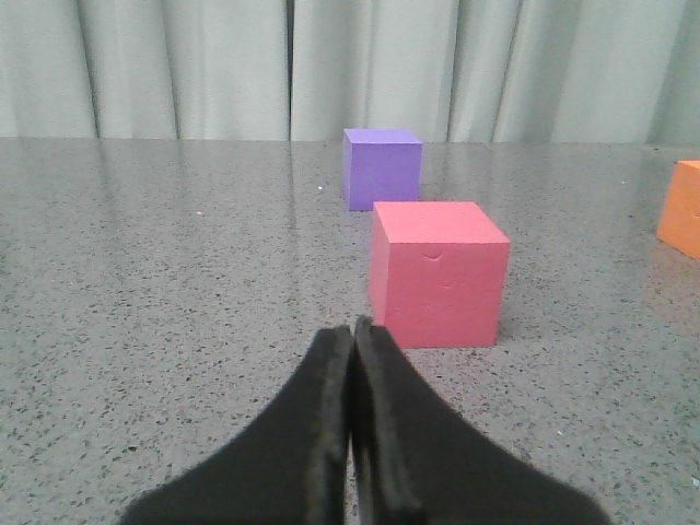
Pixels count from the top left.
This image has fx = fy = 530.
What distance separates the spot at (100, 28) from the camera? About 639 millimetres from the camera.
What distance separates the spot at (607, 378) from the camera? About 260 millimetres from the camera.
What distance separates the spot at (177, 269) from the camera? About 352 millimetres from the camera.
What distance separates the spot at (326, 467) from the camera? About 69 millimetres from the camera.
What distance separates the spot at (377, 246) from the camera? About 291 millimetres from the camera.
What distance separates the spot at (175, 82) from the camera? About 676 millimetres from the camera.
